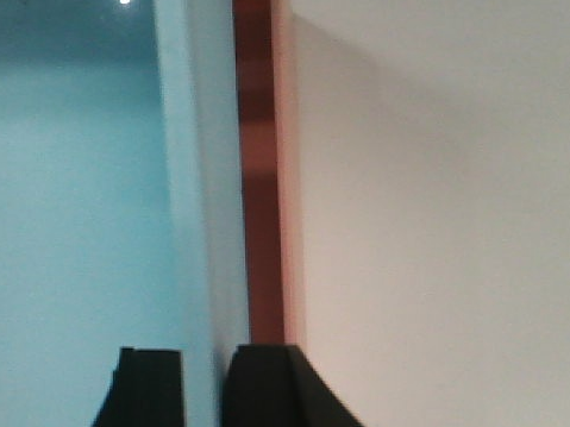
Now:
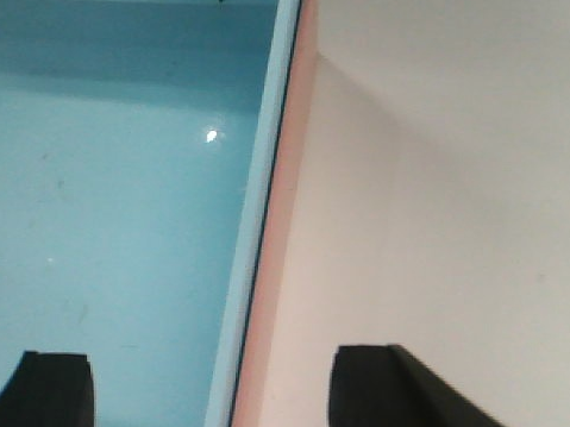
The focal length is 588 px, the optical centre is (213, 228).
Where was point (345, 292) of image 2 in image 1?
[394, 273]
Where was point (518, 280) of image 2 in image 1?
out of view
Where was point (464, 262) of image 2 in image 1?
[520, 220]
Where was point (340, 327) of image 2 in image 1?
[395, 311]
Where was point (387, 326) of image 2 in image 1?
[446, 303]
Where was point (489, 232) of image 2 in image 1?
[544, 182]
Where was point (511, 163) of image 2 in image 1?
[557, 99]
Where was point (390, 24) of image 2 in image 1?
out of view
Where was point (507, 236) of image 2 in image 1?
[564, 183]
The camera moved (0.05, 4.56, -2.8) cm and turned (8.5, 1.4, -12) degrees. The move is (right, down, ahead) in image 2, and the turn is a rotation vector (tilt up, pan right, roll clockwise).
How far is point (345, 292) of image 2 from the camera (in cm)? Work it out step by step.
Same point in image 1: (394, 273)
Lens distortion: small
With the camera's turn undone = (394, 273) rotated by (-8.5, -1.4, 12) degrees = (360, 398)
Parallax in y = 398 - 292 = 106 px
Pixels from centre = 398 - 228 = 170 px
Depth = (focal length × move down - pixels from centre × move ahead) / parallax = (588 × 4.56 - 170 × (-2.8)) / 106 = (2681.28 - (-476)) / 106 = 3157.28 / 106 = 29.8 cm
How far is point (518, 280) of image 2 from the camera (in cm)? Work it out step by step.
Same point in image 1: out of view, so can't triangulate
Depth by eye ≈ 27.8 cm
